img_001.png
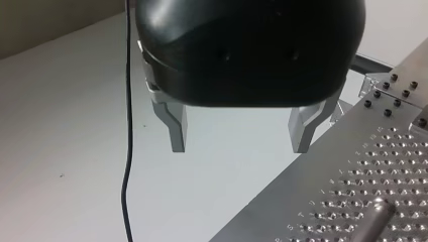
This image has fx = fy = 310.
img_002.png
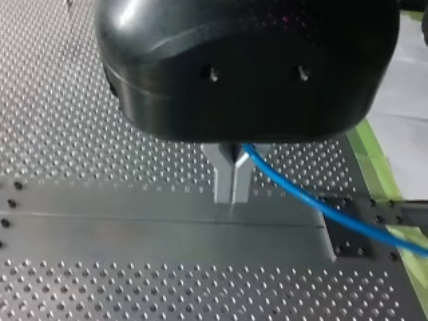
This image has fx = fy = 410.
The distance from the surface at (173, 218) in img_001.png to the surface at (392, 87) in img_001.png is 0.381 metres.
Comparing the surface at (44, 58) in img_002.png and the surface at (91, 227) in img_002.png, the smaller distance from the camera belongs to the surface at (91, 227) in img_002.png.
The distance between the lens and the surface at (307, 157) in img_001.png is 0.385 metres.
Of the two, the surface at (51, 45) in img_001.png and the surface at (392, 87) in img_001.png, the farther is the surface at (51, 45) in img_001.png.
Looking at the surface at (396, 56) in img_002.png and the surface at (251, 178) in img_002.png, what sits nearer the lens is the surface at (251, 178) in img_002.png.
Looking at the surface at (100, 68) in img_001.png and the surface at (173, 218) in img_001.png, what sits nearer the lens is the surface at (173, 218) in img_001.png.
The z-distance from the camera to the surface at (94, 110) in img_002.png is 0.667 metres.
